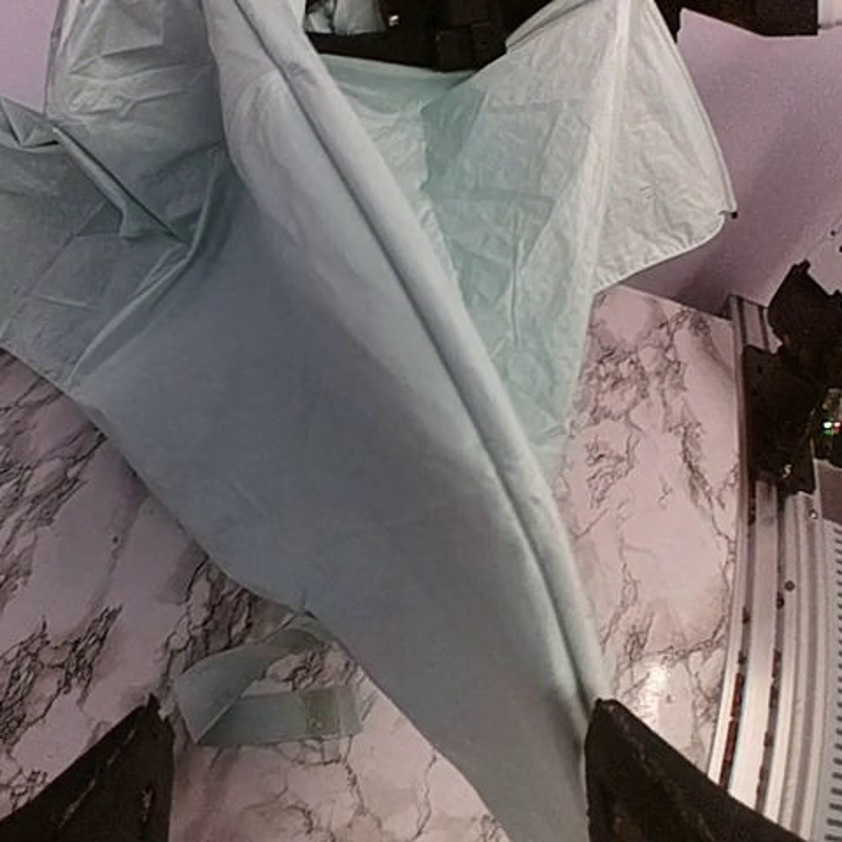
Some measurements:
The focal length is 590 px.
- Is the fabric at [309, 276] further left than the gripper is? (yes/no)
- yes
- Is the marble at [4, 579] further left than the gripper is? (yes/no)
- yes
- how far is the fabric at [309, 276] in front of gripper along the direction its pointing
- 6.1 centimeters
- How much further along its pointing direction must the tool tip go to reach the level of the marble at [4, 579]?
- 22.4 centimeters
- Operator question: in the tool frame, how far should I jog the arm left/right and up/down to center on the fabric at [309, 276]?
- left: 1.4 centimeters and up: 6.6 centimeters
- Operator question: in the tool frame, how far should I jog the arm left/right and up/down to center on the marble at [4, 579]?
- left: 26.9 centimeters and down: 16.2 centimeters
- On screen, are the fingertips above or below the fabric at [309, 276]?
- below
